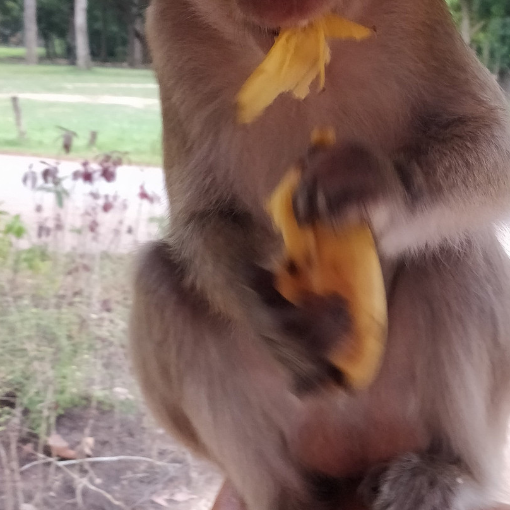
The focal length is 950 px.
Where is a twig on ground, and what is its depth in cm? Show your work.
Pixel: (97, 461)
Edge pixels: (22, 466), (177, 464)
Span in pixels = √((177 - 22)² + (466 - 464)²) = 155 px
Physical span ≈ 19.0 cm
Distance from the camera = focal length · physical span / span in pixels = 950 · 19.0 / 155 = 116.5 cm
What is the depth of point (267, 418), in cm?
84.9
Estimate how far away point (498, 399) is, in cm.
86.8
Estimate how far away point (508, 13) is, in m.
1.319
